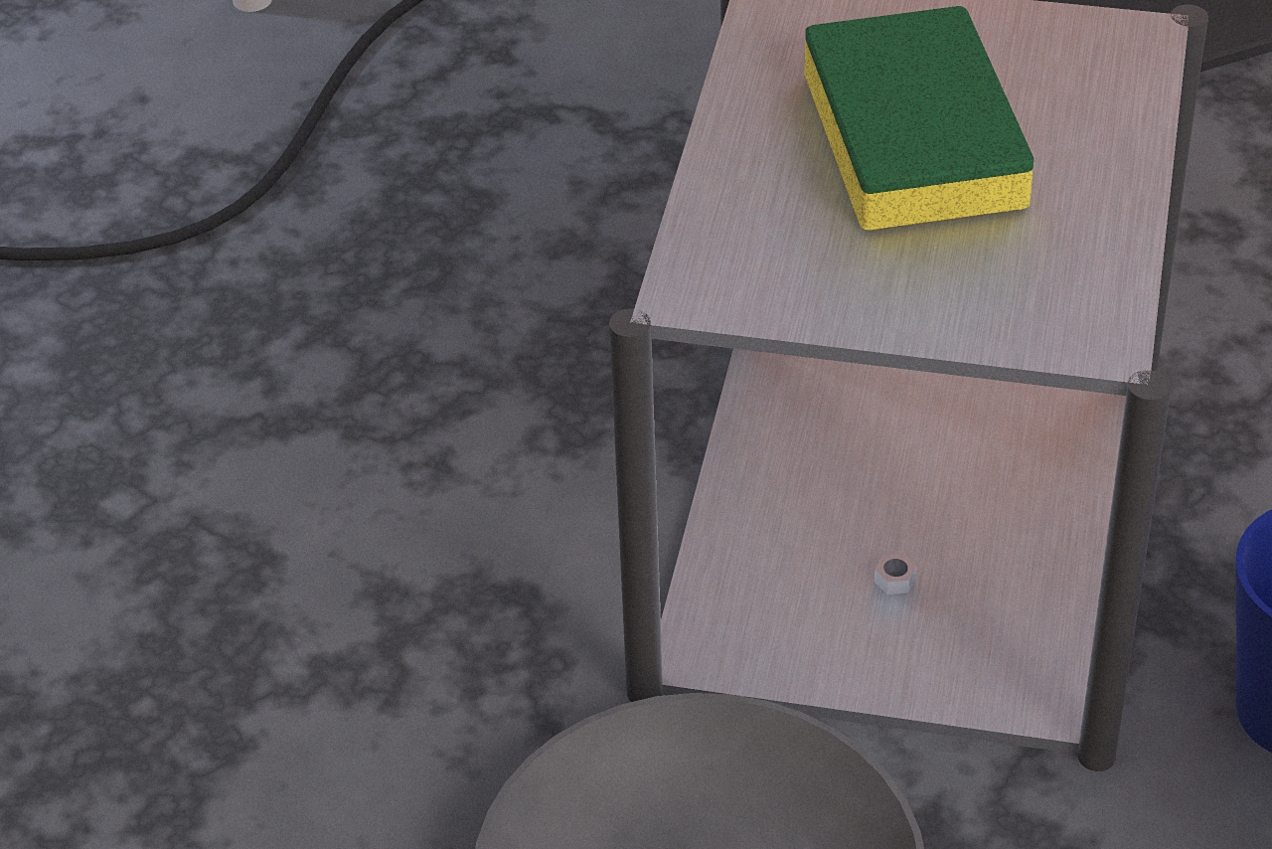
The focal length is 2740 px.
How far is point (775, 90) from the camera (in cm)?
111.7
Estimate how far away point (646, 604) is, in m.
1.12
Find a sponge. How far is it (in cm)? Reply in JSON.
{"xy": [916, 118], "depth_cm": 106.2}
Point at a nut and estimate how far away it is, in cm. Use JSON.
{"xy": [897, 566], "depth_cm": 120.3}
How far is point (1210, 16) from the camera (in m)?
1.48
